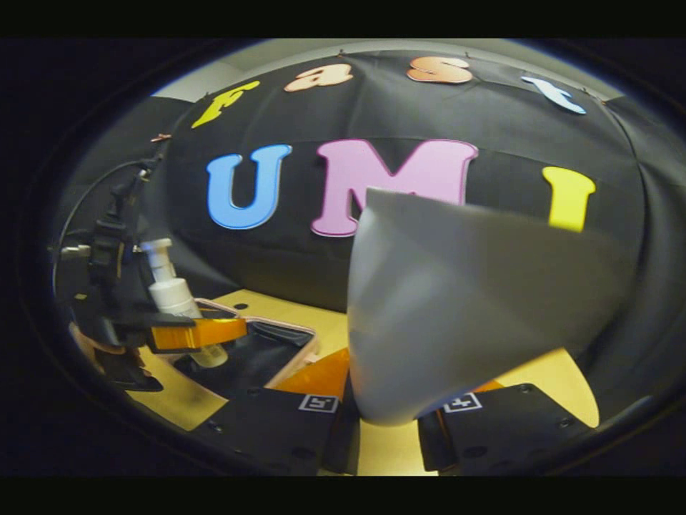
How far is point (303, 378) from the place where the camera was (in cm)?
9.3

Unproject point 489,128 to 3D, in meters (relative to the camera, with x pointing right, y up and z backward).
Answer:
(0.307, 0.359, -0.311)

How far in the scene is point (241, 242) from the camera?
0.676 metres

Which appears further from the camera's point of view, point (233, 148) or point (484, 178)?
point (233, 148)

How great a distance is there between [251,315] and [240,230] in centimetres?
31.6

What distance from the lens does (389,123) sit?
396mm

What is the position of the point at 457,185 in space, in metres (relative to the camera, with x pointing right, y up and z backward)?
(0.232, 0.181, -0.387)

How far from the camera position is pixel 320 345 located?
49.1 centimetres

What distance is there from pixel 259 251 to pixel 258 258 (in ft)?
0.103

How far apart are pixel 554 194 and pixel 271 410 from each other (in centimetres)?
60.8

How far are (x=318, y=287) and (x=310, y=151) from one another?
42.5 centimetres

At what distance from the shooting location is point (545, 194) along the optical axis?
299mm

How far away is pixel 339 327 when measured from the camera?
0.569 meters

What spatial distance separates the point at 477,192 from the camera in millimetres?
375

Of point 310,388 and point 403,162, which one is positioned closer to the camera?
point 310,388

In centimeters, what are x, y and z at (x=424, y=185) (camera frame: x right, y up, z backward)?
(16.4, 17.8, -41.4)

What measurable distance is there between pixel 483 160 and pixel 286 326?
0.617 metres

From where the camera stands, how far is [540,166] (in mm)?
282

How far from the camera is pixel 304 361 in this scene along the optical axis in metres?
0.366

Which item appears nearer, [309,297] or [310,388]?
[310,388]

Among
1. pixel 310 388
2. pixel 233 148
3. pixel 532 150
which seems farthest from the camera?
pixel 233 148

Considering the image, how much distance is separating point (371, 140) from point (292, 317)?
591 millimetres

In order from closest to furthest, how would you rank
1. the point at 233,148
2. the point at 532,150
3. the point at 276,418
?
the point at 276,418
the point at 532,150
the point at 233,148
